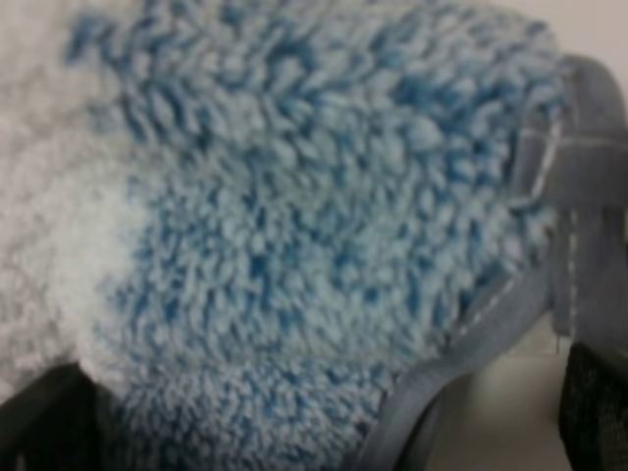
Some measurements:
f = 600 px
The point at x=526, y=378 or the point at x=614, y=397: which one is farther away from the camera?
The point at x=526, y=378.
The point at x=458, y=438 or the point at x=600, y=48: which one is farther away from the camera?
The point at x=458, y=438.
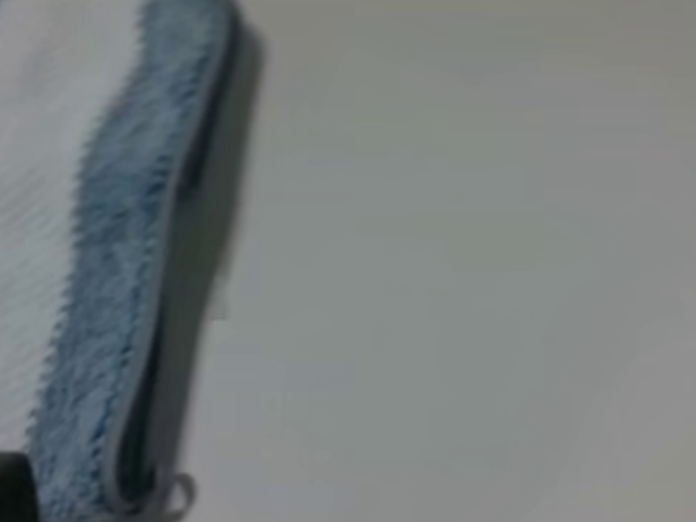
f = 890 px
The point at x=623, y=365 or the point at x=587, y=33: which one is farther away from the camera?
The point at x=587, y=33.
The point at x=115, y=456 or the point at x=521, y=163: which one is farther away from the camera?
The point at x=521, y=163.
